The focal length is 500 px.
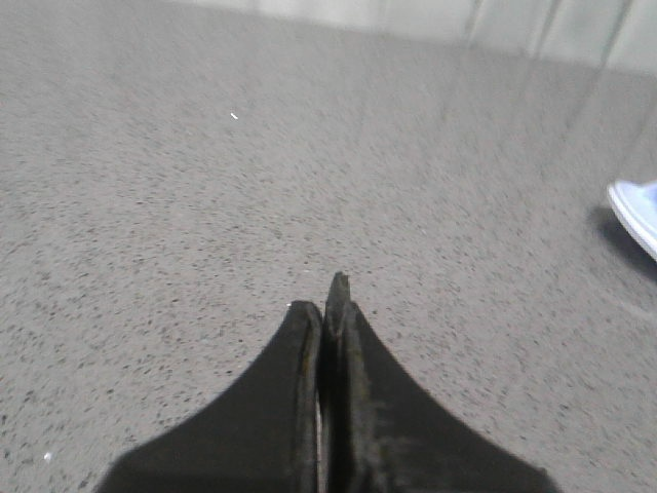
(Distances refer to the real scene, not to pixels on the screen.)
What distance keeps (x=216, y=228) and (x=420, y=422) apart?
27.6 cm

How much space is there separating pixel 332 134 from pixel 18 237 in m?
0.26

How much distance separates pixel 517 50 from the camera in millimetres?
689

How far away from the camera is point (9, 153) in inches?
14.39

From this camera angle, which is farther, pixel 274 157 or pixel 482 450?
pixel 274 157

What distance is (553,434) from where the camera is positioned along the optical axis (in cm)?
24.9

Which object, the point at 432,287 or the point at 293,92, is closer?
the point at 432,287

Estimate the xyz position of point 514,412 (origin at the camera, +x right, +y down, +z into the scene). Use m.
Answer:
(0.094, 0.095, 0.256)

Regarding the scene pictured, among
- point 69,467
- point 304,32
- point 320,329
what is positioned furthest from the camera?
point 304,32

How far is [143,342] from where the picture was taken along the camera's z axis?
257 millimetres

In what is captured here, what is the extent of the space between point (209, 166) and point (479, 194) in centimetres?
21.6

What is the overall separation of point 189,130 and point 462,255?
0.804 ft

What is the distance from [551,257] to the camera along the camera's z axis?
0.36 m

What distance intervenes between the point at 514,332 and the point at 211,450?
0.27m

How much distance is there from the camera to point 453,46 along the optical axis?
0.68m

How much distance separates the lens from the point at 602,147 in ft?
1.66

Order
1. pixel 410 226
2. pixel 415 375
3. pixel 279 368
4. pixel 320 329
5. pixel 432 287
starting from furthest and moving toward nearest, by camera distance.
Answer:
pixel 410 226
pixel 432 287
pixel 415 375
pixel 320 329
pixel 279 368

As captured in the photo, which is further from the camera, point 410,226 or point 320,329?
point 410,226

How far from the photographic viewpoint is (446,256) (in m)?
0.34

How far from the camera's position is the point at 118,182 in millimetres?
357

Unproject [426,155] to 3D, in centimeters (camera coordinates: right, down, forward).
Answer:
(8.6, -6.0, 44.7)

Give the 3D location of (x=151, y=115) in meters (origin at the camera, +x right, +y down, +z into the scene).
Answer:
(-0.153, -0.093, 0.436)

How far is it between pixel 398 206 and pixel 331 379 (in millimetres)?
281
